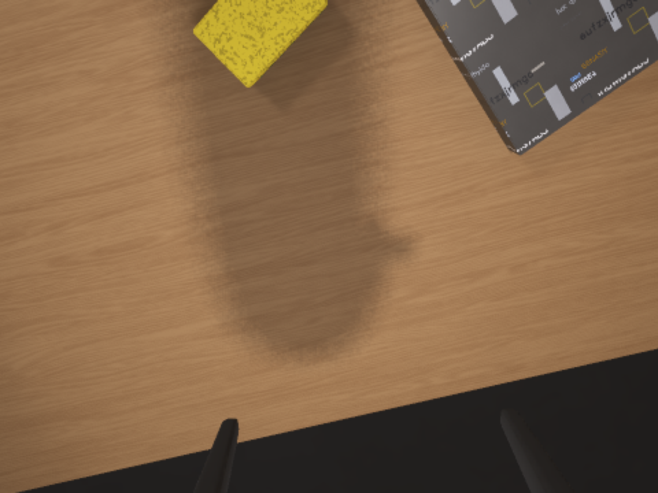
Looking at this photo, what's the depth of the sponge at pixel [255, 32]?
363 millimeters
In terms of distance from the camera, does the spot at [547, 301] exceed the spot at [525, 110]?
yes
Distance between the spot at [21, 14] and the sponge at pixel [255, 32] please
182 millimeters
